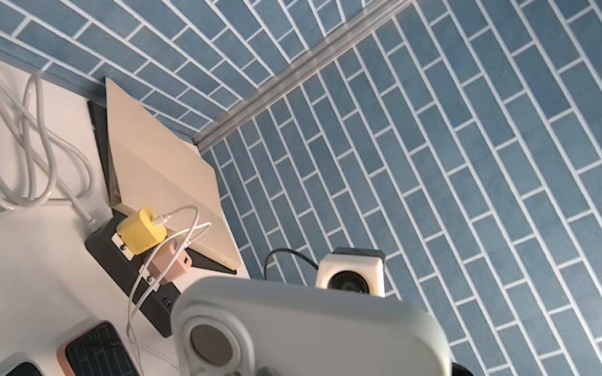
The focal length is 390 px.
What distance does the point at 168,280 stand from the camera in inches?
17.67

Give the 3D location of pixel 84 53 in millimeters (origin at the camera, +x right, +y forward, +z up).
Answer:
(-309, 536, 177)

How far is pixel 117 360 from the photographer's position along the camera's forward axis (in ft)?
1.172

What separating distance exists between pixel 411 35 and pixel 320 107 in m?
0.199

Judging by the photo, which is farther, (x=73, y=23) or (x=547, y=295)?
(x=547, y=295)

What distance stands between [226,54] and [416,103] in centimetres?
36.9

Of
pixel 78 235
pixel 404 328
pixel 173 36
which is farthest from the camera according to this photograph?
pixel 173 36

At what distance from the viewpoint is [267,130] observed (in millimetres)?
881

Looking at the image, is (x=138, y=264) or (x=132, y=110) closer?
(x=138, y=264)

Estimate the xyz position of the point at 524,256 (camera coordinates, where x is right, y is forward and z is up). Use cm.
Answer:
(37.9, 73.7, -11.9)

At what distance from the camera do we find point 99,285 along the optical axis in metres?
0.399

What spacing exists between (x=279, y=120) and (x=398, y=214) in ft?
1.027

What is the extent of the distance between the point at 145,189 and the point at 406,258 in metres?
0.507

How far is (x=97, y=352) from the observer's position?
34.1 centimetres

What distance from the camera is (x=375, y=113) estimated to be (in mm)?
830

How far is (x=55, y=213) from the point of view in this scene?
392 millimetres

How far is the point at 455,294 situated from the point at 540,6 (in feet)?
1.555

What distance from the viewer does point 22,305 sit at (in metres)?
0.305

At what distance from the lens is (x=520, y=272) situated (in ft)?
2.411

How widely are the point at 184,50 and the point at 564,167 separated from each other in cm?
65.5

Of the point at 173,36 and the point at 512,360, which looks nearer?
the point at 173,36

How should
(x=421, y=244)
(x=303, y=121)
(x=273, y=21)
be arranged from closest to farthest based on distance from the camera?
(x=273, y=21) → (x=421, y=244) → (x=303, y=121)

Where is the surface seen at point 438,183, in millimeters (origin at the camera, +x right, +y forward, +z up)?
(248, 785, -1)
